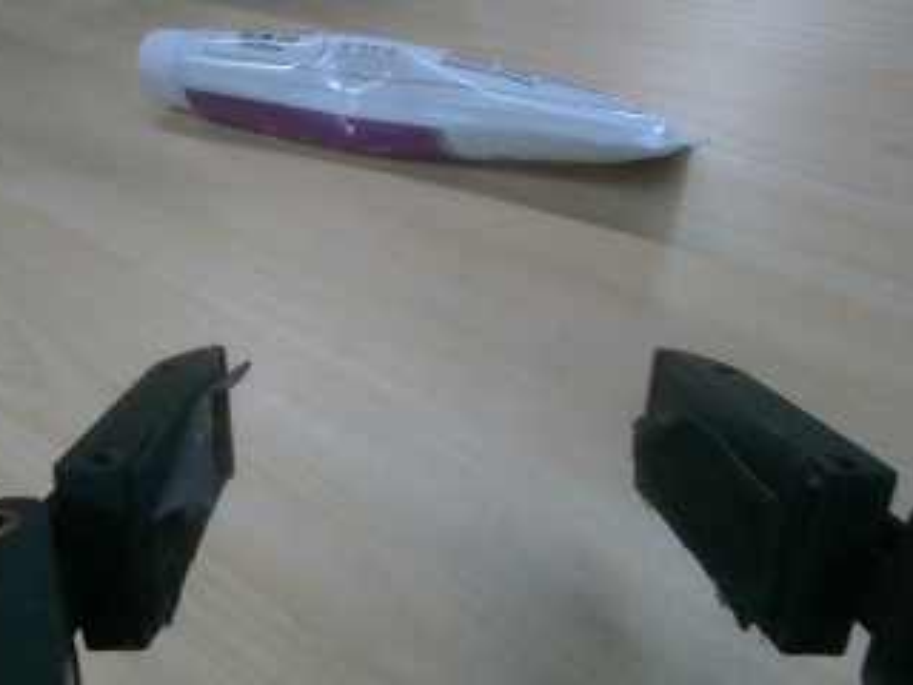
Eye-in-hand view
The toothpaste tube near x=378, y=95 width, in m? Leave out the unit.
0.033

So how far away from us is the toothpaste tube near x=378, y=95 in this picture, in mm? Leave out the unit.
201

